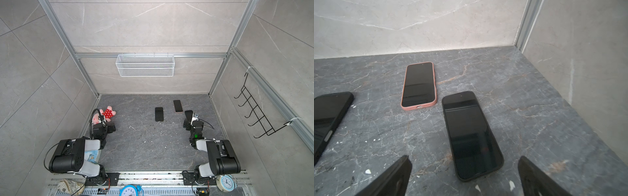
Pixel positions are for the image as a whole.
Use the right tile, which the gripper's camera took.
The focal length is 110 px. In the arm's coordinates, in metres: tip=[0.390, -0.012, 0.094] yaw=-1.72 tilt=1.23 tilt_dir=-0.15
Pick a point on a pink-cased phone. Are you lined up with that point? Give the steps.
Pink-cased phone: at (418, 84)
Going straight down, the gripper lands at: (465, 179)
Error right in the picture ≈ -0.113 m
Error up in the picture ≈ 0.172 m
Picture right, in the arm's axes = (cos(yaw), sin(yaw)) = (cos(-1.72), sin(-1.72)) = (-0.149, -0.989)
Picture up, in the arm's axes = (-sin(yaw), cos(yaw)) = (0.989, -0.149)
Move = error right · picture right + error up · picture up = -0.113 · (-0.149, -0.989) + 0.172 · (0.989, -0.149) = (0.187, 0.086) m
New position = tip + move = (0.390, -0.012) + (0.187, 0.086) = (0.577, 0.074) m
Distance to move = √(0.187² + 0.086²) = 0.206 m
Lined up (within 0.02 m)? 0.206 ≥ 0.02, so no
